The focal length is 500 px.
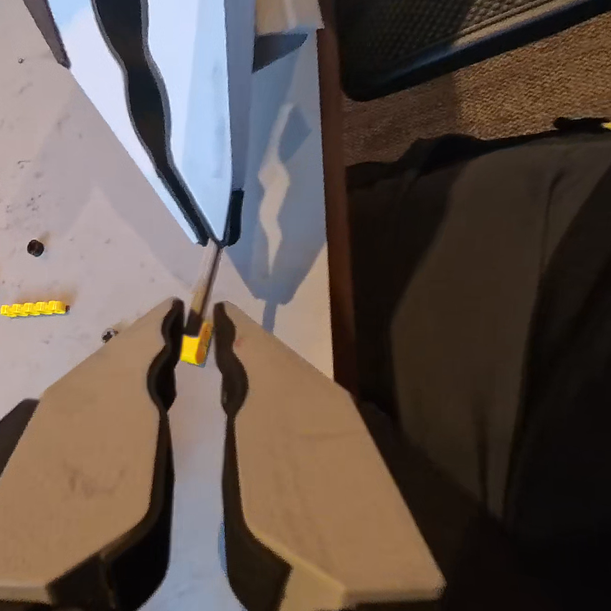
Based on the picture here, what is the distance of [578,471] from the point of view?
162 millimetres

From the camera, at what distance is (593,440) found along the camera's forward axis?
0.530 ft

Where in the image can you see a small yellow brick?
(196, 347)

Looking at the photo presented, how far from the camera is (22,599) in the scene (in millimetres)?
53

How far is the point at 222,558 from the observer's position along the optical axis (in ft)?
0.510

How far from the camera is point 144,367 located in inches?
3.82

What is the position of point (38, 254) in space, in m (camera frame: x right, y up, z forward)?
(-0.131, 0.024, 0.224)

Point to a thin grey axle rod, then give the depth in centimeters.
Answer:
(205, 279), 14.2 centimeters

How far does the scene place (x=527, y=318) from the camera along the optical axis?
8.77 inches

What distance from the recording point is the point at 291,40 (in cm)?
15.1

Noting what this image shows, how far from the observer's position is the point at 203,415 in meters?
0.173
